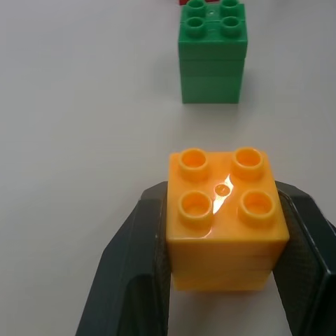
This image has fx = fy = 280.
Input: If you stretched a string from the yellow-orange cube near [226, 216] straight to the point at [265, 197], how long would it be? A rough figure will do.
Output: 1 cm
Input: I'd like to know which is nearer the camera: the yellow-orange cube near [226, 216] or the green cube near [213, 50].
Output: the yellow-orange cube
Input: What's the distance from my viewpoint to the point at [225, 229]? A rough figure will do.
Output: 7 cm
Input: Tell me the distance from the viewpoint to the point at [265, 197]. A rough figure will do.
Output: 7 cm
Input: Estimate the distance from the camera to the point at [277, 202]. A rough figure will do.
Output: 8 cm
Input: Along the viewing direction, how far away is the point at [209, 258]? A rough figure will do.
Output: 7 cm
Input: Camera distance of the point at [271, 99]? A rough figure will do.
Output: 15 cm
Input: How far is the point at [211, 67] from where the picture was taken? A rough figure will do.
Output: 14 cm
